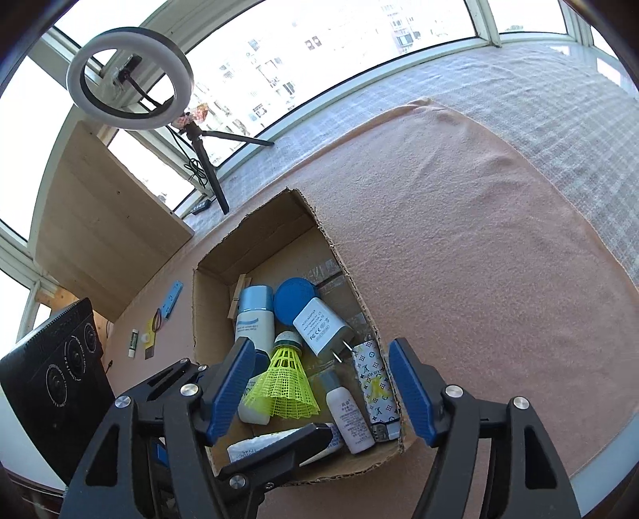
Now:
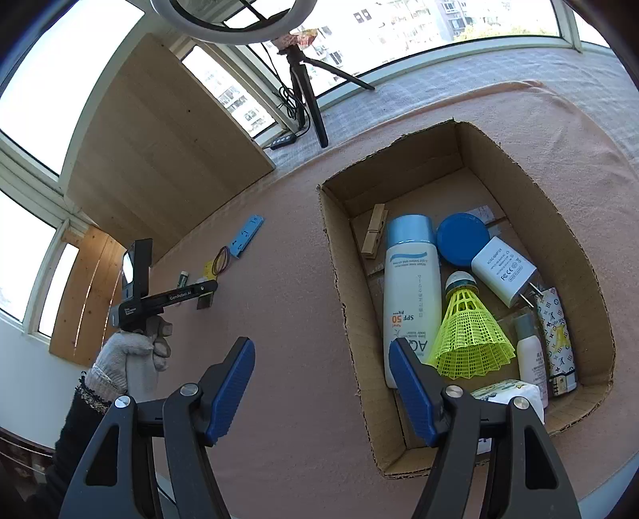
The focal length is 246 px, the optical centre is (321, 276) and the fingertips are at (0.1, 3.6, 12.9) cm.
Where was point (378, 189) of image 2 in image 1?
[245, 258]
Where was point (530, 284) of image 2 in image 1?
[341, 340]
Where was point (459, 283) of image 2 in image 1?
[278, 343]
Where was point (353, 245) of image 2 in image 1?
[226, 311]
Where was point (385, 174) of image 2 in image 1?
[247, 246]
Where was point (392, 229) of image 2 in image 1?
[242, 298]
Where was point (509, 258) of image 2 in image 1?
[319, 319]
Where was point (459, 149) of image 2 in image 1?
[305, 210]
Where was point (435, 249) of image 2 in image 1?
[271, 313]
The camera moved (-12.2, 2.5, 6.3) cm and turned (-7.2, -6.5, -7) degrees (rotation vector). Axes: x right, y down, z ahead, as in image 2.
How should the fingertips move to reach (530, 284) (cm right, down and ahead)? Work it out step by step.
Match in image 1: (341, 340)
Lens distortion: too large to triangulate
Depth by eye ≈ 13.5 cm
Right of the camera ≈ 15.7 cm
Down from the camera ≈ 0.6 cm
Offset = (right, down, depth) - fingertips = (15.7, 0.6, 13.5) - (0.1, 3.6, 12.9) = (15.6, -3.0, 0.6) cm
Would the fingertips close on that exact spot? no
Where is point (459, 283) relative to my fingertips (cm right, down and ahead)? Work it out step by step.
Match in image 1: (278, 343)
Lens distortion: too large to triangulate
Depth by eye ≈ 16.3 cm
Right of the camera ≈ 10.3 cm
Down from the camera ≈ 0.5 cm
Offset = (right, down, depth) - fingertips = (10.3, 0.5, 16.3) - (0.1, 3.6, 12.9) = (10.2, -3.1, 3.4) cm
Would the fingertips close on that exact spot? no
